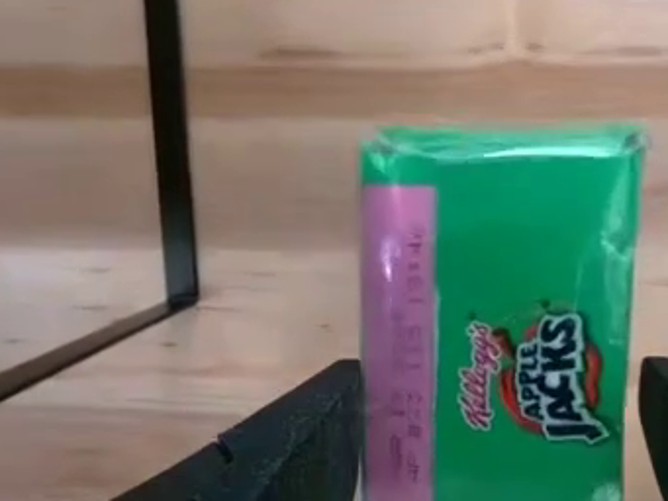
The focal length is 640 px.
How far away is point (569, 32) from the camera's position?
0.648ft

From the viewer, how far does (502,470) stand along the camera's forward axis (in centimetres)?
9.8

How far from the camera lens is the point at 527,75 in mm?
202

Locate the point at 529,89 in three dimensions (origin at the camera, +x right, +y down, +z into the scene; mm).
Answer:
(64, -53, 202)

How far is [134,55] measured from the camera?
22.6 cm

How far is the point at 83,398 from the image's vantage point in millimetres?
246

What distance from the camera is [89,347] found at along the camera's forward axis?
243 mm

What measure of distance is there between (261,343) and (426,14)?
0.408 ft

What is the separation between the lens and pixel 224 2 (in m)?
0.218

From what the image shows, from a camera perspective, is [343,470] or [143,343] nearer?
[343,470]

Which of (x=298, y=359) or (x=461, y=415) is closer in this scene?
(x=461, y=415)

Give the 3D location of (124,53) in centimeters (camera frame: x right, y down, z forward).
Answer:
(-6.7, -6.5, 22.7)

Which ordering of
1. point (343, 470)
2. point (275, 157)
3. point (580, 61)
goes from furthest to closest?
point (275, 157), point (580, 61), point (343, 470)

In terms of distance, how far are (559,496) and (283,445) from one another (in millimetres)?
50

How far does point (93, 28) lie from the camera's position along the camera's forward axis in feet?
0.746

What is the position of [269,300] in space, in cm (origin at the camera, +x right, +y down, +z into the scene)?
(-2.1, 1.8, 22.8)

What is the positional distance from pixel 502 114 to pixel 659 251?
71mm

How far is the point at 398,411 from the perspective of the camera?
101 millimetres

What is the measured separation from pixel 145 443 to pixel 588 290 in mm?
194

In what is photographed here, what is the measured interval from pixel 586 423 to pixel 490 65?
0.140 metres

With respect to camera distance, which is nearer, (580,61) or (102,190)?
(580,61)

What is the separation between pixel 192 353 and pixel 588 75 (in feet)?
0.544

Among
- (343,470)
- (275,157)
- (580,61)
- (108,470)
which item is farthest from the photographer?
(108,470)
